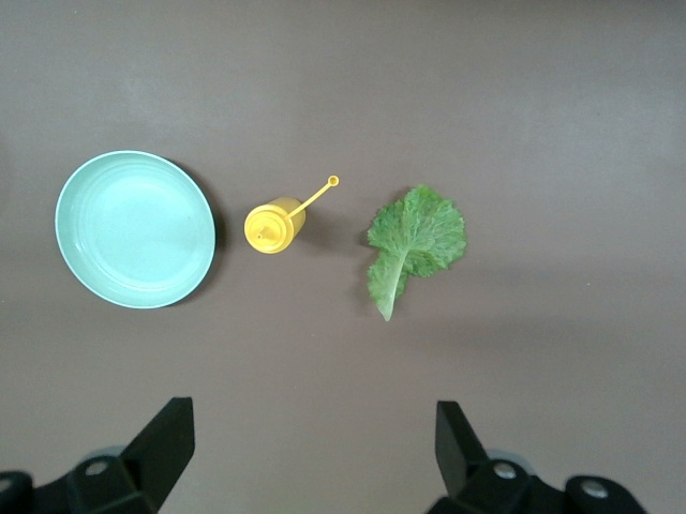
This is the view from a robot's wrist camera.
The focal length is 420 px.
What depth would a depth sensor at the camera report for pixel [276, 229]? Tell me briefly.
From the viewpoint of this photo, pixel [276, 229] is 38.6cm away.
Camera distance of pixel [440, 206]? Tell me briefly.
Relative to the camera, pixel [440, 206] sits at a depth of 52.4cm.
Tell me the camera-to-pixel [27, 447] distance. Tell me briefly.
The camera sees pixel [27, 447] at a depth of 60.4cm.
